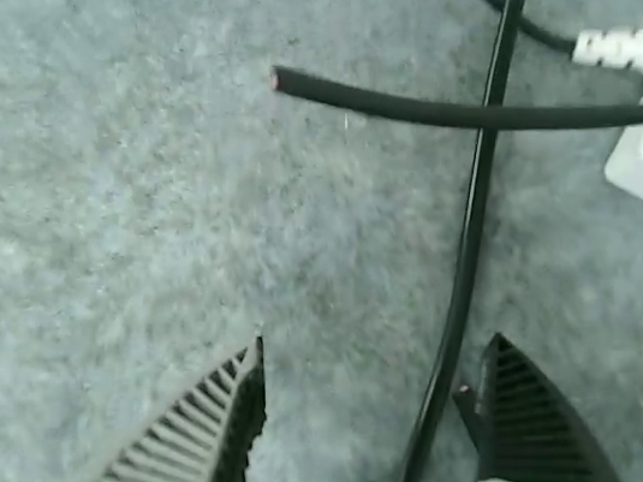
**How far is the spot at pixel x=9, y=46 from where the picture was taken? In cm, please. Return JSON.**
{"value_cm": 17.9}

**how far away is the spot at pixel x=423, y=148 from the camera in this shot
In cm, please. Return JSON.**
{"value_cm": 15.6}

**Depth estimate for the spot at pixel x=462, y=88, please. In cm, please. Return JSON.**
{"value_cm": 15.9}

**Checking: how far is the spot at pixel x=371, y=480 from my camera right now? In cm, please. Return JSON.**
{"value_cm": 13.7}

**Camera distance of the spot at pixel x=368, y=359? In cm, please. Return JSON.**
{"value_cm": 14.5}

